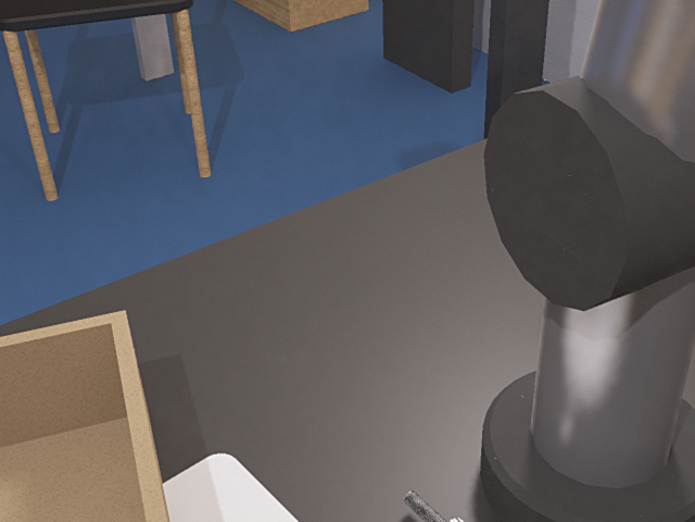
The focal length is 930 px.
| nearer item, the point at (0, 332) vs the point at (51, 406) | point at (51, 406) |
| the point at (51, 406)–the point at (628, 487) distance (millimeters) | 323 |
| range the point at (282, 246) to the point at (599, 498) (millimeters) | 334 |
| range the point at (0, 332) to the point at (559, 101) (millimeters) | 442 |
